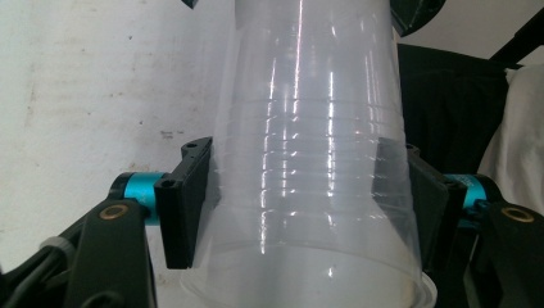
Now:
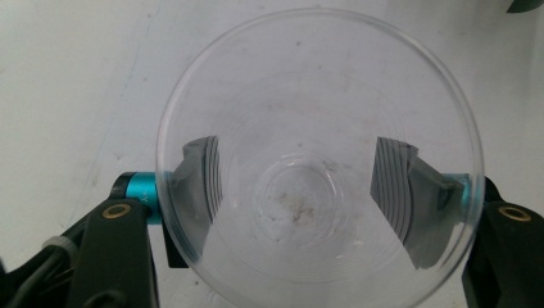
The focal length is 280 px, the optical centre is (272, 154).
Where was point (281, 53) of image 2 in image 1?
[118, 51]
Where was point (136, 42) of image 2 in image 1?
out of view
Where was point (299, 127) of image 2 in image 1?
[140, 111]
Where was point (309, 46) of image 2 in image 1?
[141, 42]
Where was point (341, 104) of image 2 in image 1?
[173, 86]
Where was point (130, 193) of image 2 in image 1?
on the gripper
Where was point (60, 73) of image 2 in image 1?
out of view
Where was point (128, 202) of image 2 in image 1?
on the gripper
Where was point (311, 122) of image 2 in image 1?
[149, 105]
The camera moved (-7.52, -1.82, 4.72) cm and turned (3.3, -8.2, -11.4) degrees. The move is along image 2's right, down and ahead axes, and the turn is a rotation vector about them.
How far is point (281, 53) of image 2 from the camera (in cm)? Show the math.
Match in image 1: (118, 51)
Lens distortion: small
Corrected for the turn = (118, 51) rotated by (-3.3, 8.2, 11.4) degrees = (188, 52)
Shift in x = 188 - 281 = -93 px
Pixels from centre = 188 - 272 = -84 px
Depth = (focal length * move right - pixels from centre * move ahead) / shift = (280 * (-7.52) - (-84) * 4.72) / (-93) = (-2105.6 - (-396.48)) / (-93) = -1709.12 / (-93) = 18.4 cm
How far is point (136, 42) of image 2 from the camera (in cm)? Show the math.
Match in image 1: out of view, so can't triangulate
Depth by eye: about 18.8 cm
